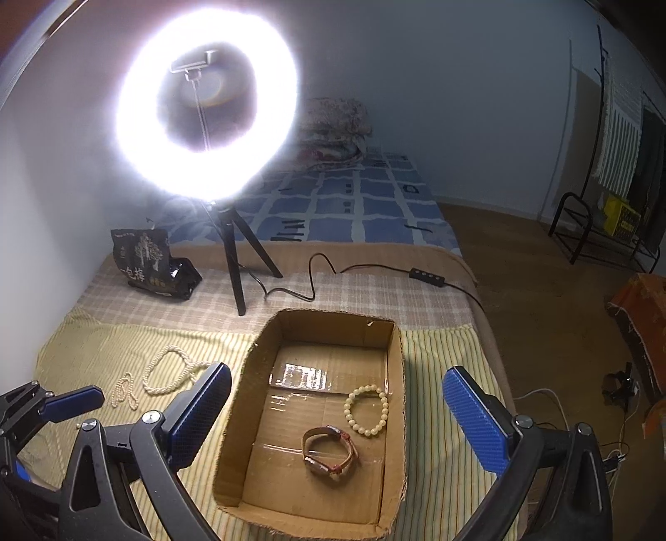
1. depth of the brown-strap watch seen at <330, 453>
I need it in cm.
25.1 cm
2. The black bag seen at <152, 266> and the open cardboard box seen at <258, 366>: which is further from the camera?
the black bag
3. What distance is there between the black bag seen at <152, 266> and the brown-strap watch seen at <330, 453>? I need it in cm.
45.5 cm
